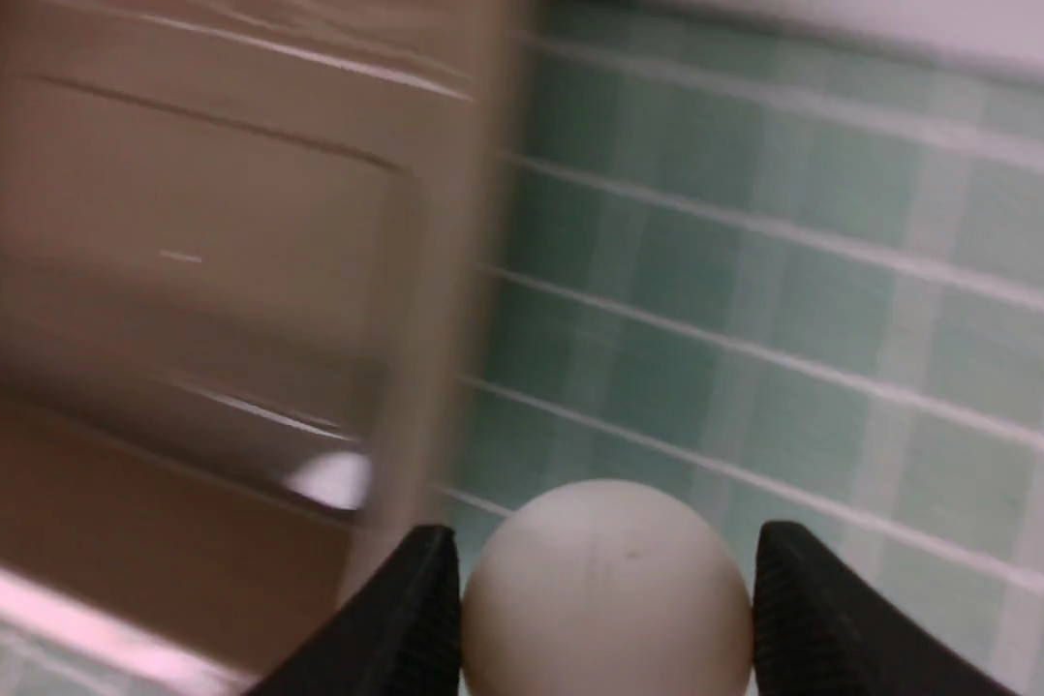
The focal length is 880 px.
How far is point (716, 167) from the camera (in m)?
0.267
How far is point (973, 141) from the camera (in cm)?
25.2
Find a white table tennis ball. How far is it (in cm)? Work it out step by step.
Position in the image: (607, 605)
Edge pixels: (467, 588), (745, 588)
Apparent span = 745 - 467 = 278 px
Real span ~ 3.6 cm
Distance = focal length * real span / apparent span = 880 * 3.6 / 278 = 11.4 cm
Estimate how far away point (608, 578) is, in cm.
10.7
